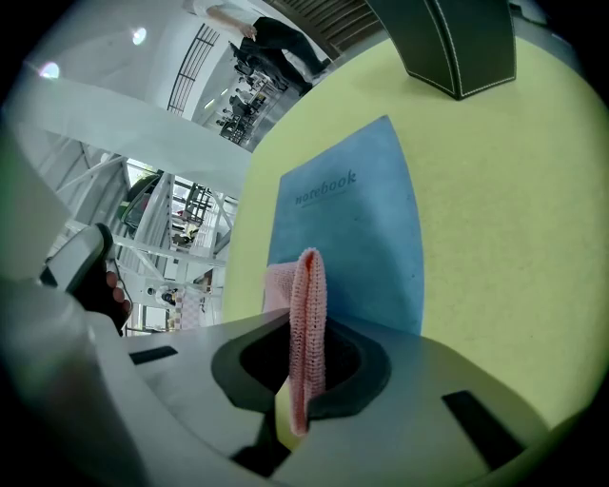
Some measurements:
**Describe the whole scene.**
A gripper holds a pink knitted cloth over a yellow-green tabletop with a blue notebook lying on it. A black box-shaped holder with light stitching stands near the far edge of the table. Beyond the table is a bright indoor space with a person in dark pants and more people farther away.

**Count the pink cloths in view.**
One

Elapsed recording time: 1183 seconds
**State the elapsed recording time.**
1183 seconds

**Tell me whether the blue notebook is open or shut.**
The blue notebook is shut.

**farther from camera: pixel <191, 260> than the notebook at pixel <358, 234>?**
yes

